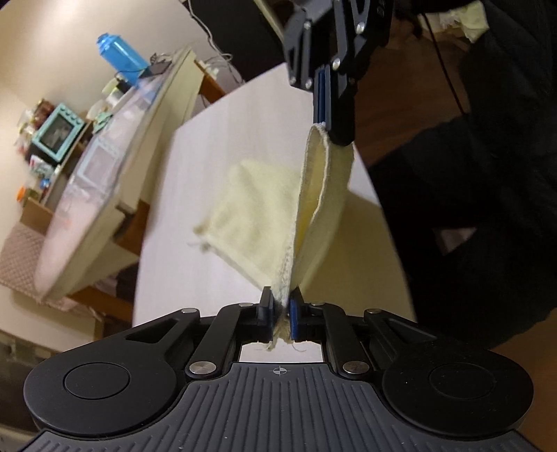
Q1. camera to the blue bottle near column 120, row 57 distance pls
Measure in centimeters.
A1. Roughly 80.7 centimeters from the viewpoint.

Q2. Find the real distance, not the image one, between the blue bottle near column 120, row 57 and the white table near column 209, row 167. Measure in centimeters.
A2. About 96.6 centimeters apart.

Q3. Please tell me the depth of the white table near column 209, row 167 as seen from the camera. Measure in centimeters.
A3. It's 41.9 centimeters away.

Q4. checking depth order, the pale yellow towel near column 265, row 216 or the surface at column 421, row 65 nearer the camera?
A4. The pale yellow towel near column 265, row 216 is closest.

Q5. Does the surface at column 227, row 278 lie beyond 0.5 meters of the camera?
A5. no

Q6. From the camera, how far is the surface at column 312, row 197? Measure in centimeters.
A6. Depth: 16.1 centimeters.

